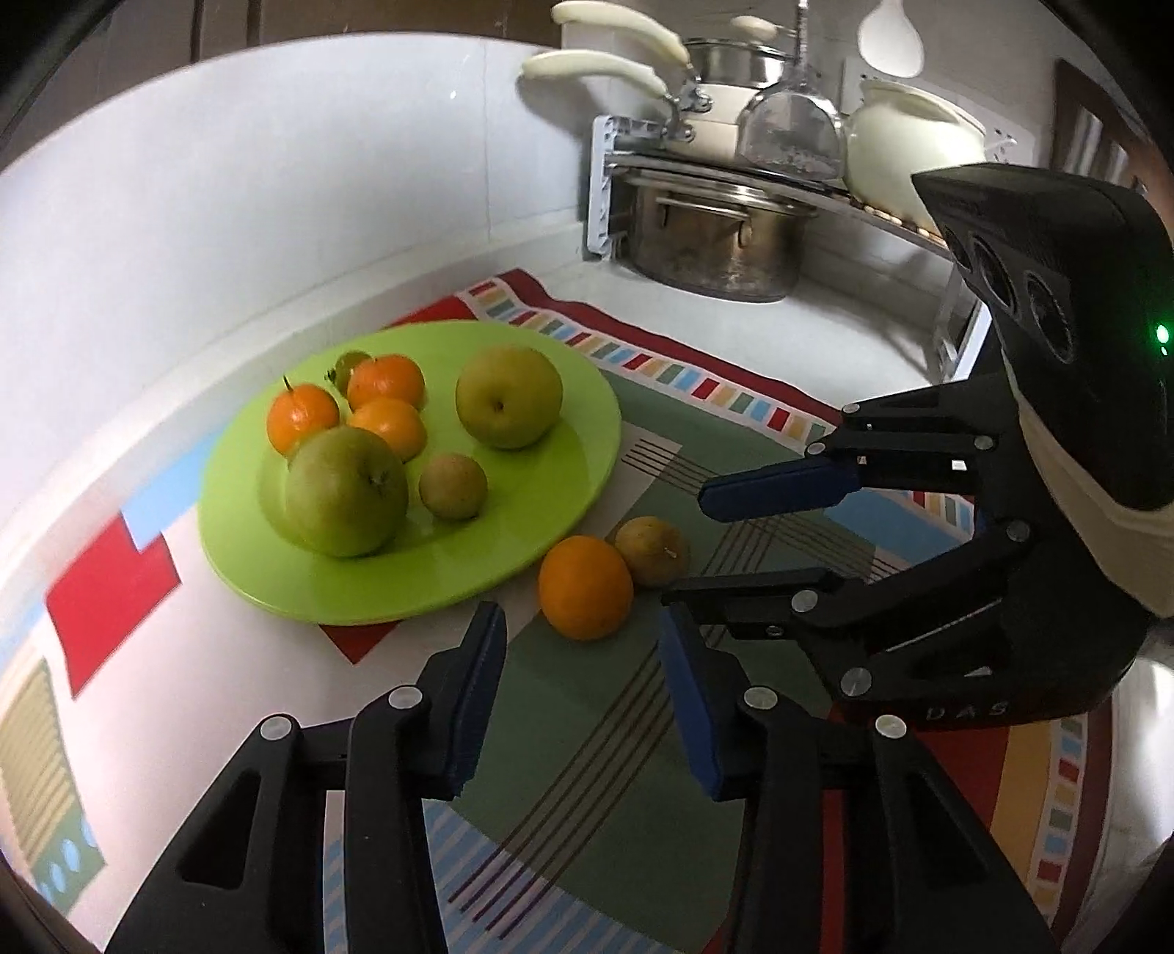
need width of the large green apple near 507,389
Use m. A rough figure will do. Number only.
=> 0.05
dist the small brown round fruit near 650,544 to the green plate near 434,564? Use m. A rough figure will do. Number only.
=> 0.08
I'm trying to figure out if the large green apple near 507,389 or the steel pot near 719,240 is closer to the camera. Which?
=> large green apple
